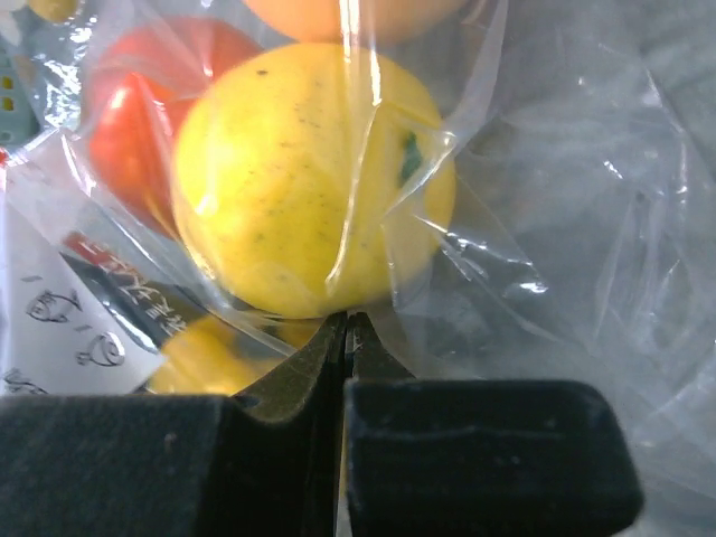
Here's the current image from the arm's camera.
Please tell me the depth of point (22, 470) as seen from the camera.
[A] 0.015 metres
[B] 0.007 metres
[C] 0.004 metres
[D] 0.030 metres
D
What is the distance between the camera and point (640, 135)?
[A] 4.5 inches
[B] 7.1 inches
A
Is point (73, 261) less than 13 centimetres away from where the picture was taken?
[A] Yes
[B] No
B
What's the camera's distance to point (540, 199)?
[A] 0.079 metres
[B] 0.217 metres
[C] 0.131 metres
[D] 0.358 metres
C
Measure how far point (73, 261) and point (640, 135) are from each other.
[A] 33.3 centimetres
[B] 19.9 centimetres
B
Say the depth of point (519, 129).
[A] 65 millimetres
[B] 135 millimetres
B
